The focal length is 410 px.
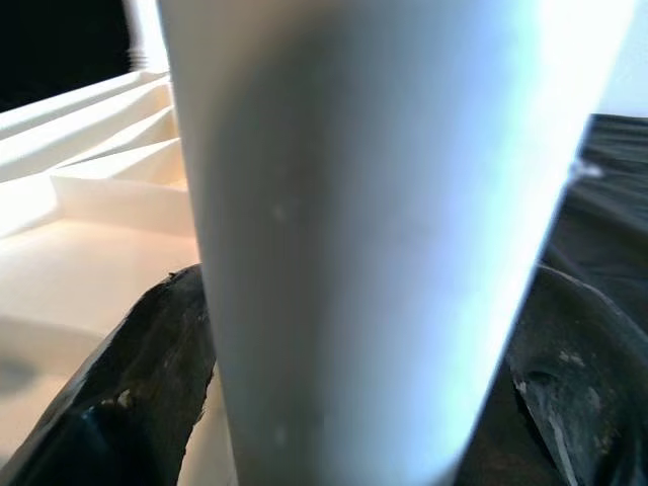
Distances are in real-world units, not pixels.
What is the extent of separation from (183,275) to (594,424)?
0.07 m

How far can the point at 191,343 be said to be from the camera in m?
0.07

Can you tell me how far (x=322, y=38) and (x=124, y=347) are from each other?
5.3 cm

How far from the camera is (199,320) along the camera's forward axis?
0.07m

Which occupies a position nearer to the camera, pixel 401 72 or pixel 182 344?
pixel 401 72

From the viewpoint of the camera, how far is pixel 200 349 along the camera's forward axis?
73 millimetres

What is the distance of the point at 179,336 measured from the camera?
6.8 cm

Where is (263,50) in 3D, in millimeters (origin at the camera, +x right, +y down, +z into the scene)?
(-7, -22, 48)

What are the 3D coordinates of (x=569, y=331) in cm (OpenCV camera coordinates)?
(4.0, 1.5, 6.6)

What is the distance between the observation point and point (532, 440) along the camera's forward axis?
0.07m

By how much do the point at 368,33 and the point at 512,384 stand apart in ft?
0.22

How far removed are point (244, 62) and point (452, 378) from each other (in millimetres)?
54

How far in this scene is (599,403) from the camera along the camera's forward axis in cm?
6.2

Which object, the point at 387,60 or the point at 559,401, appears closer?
the point at 387,60

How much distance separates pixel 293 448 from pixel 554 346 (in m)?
0.05

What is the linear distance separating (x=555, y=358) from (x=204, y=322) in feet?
0.20

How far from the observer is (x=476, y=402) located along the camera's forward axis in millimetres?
69

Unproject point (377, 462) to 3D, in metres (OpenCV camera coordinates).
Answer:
(0.008, 0.032, 0.059)

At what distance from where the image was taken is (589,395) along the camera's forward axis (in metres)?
0.06

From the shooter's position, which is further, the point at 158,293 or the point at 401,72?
the point at 158,293

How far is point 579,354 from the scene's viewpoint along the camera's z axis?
0.215ft
